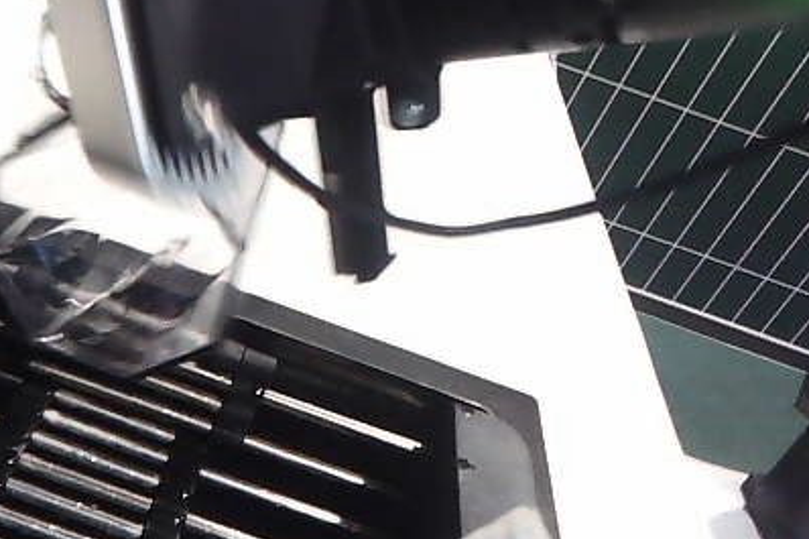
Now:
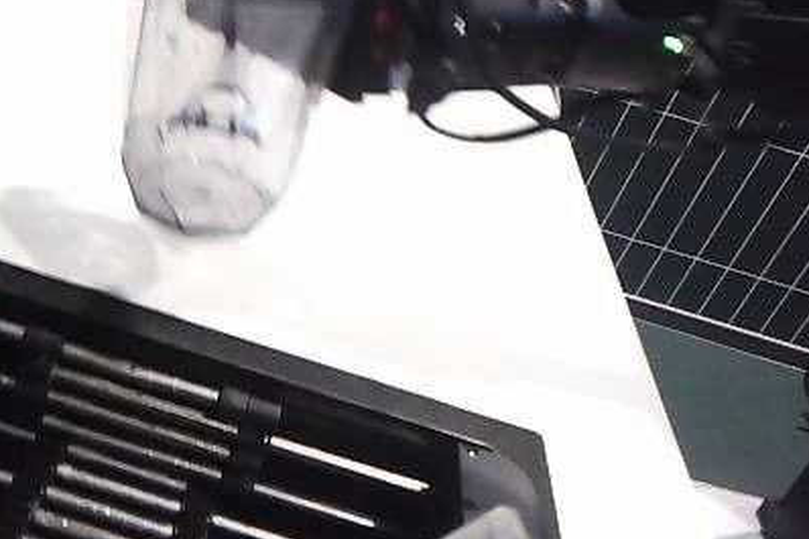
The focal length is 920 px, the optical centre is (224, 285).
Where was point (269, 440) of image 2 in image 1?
[262, 393]
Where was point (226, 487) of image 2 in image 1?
[215, 438]
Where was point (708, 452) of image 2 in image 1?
hidden
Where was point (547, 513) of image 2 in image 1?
[542, 479]
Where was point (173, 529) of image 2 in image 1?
[160, 479]
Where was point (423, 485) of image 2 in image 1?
[416, 444]
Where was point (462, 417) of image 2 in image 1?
[458, 378]
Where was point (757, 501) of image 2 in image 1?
[742, 476]
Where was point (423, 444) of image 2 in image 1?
[419, 404]
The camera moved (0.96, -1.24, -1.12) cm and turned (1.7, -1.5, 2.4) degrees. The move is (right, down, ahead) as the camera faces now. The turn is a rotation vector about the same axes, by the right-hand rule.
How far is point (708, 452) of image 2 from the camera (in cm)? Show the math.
In image 1: hidden, so can't triangulate
Depth ≈ 178.8 cm
